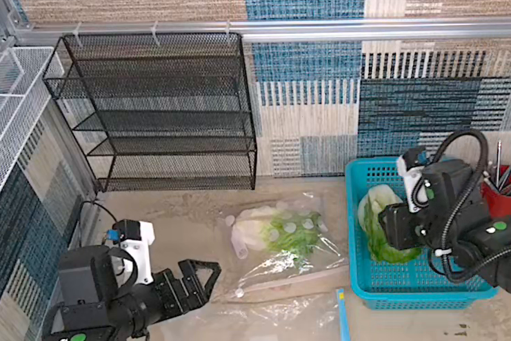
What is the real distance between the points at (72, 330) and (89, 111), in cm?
64.7
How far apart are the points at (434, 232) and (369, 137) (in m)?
0.52
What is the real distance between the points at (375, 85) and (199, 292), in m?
0.61
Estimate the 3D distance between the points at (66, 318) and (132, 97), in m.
0.63
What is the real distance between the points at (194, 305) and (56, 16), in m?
0.62
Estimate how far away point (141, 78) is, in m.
1.05
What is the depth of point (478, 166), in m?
0.65
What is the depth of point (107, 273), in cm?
61.9
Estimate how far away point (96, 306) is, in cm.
59.6
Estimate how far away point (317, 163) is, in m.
1.24
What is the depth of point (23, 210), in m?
1.00
